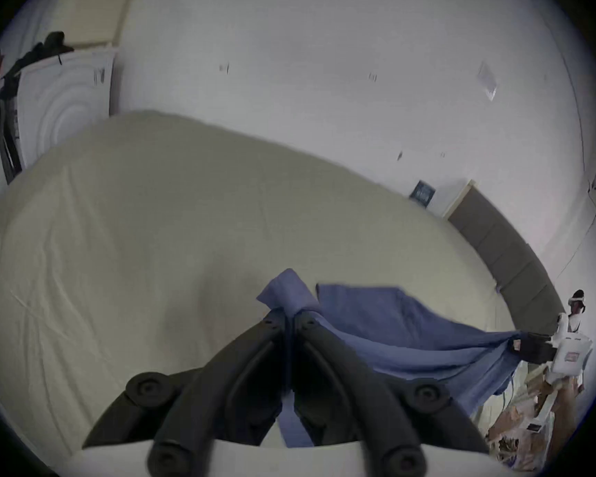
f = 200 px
[INFO] sensor-to-spot at (315, 345) distance: 7.8 cm
[INFO] depth at the spot at (325, 233): 44.0 cm
[INFO] Euclidean distance the spot at (290, 168) to the spot at (370, 284): 46.5 cm
[INFO] depth to the spot at (272, 191): 48.5 cm
[INFO] distance between the spot at (272, 191) and the spot at (315, 345): 44.6 cm
[INFO] the spot at (219, 142) minus the spot at (370, 284) depth: 23.7 cm
